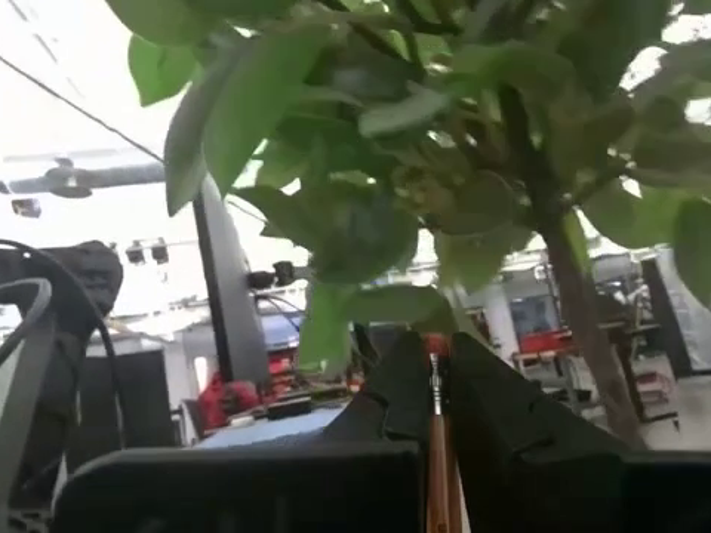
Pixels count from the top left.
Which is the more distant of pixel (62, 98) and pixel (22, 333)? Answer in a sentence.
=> Between pixel (62, 98) and pixel (22, 333), the more distant from the lens is pixel (62, 98).
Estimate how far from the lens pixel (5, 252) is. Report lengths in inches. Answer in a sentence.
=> Looking through the camera, pixel (5, 252) is about 16.1 in away.
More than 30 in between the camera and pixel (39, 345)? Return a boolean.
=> false
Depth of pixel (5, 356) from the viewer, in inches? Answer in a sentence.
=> The camera is separated from pixel (5, 356) by 15.3 in.
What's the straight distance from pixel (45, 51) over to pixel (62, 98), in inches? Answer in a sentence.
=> The distance of pixel (45, 51) from pixel (62, 98) is about 12.4 in.
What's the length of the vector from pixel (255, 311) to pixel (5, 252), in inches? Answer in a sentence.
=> The straight-line distance between pixel (255, 311) and pixel (5, 252) is 23.8 in.
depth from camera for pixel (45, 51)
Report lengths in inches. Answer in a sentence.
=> The camera is separated from pixel (45, 51) by 119.2 in.
